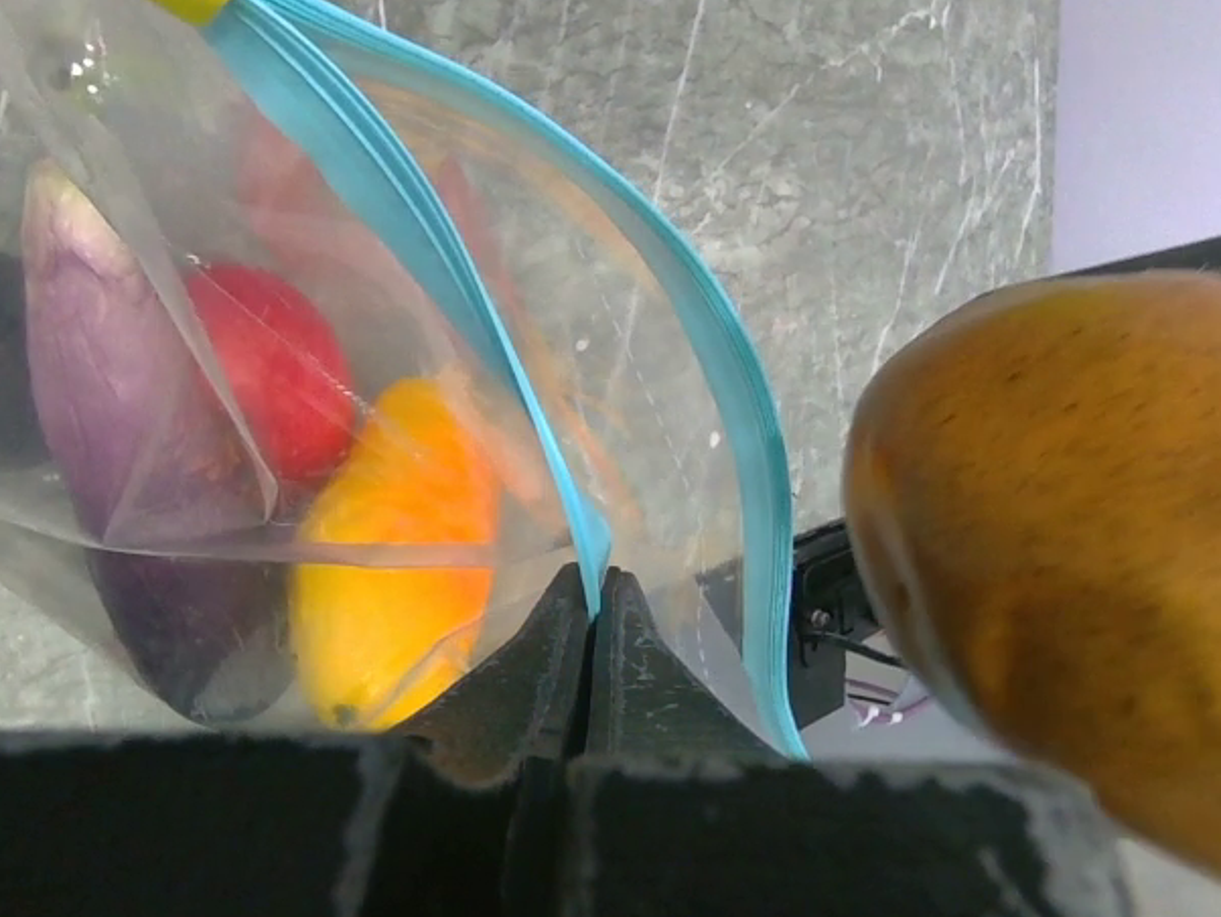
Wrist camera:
The red apple near 268,333 — how long is it? In mm, please.
70 mm
How far should the jaws open to grab the red apple near 268,333? In mm, please.
35 mm
Distance of the purple eggplant near 161,477 from the lens? In mm, please.
268 mm
